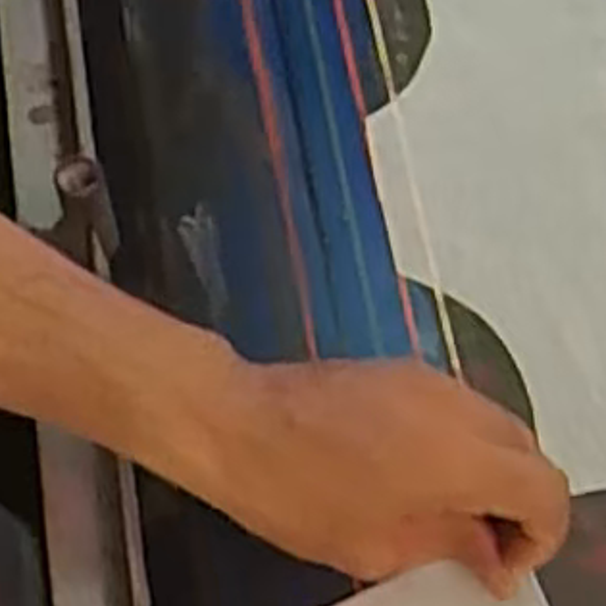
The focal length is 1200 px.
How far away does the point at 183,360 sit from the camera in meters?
0.44

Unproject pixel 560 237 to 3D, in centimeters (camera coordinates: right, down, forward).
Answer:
(11.9, -3.0, 55.2)

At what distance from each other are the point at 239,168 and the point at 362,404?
0.18m

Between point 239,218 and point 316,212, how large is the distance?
3.6 cm

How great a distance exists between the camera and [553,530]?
0.43 metres

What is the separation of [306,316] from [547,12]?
0.20 metres

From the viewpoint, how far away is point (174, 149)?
58.4 centimetres

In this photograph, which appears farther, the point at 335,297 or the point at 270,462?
the point at 335,297

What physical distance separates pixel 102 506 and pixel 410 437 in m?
0.17

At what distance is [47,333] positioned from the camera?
415 millimetres

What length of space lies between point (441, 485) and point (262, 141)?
22.8 cm

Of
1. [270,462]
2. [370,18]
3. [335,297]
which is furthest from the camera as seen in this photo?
[370,18]

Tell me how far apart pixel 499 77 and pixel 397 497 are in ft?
0.84

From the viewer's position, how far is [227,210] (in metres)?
0.57

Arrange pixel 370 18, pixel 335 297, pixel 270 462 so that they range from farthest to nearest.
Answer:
pixel 370 18
pixel 335 297
pixel 270 462

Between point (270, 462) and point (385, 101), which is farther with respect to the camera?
point (385, 101)

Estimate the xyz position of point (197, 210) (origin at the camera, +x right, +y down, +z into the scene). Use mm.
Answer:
(-49, -43, 560)

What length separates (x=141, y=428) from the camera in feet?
1.39

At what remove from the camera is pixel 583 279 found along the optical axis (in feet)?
1.78

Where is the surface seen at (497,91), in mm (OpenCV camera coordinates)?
(95, -104, 587)

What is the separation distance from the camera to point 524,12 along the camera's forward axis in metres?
0.60

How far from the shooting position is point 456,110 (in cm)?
58.4
